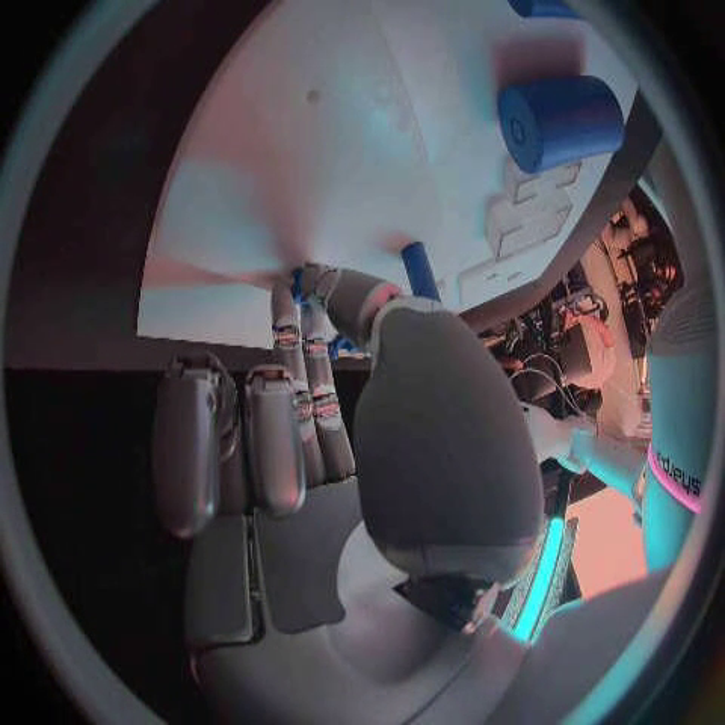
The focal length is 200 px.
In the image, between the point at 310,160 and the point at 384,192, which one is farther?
the point at 384,192

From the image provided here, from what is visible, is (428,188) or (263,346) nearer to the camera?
(428,188)

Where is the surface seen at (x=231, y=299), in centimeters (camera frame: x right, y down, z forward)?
(-8.8, -3.5, 12.5)

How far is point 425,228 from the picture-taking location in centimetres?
11.8

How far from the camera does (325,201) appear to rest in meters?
0.083

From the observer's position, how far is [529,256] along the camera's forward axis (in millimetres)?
175

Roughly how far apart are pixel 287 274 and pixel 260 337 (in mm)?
100

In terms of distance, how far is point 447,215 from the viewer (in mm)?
110

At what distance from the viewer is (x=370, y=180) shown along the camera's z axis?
3.11 inches

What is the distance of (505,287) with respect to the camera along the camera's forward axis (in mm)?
250

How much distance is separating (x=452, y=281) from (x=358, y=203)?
0.497ft

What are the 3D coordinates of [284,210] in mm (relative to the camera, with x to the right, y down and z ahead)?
(-33, -55, 79)

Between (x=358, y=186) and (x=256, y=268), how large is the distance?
0.224 feet

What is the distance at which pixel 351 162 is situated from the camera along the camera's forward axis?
0.225ft

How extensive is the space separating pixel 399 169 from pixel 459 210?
5.6 centimetres

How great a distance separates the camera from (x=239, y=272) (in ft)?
0.339

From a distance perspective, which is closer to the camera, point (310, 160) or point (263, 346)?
point (310, 160)
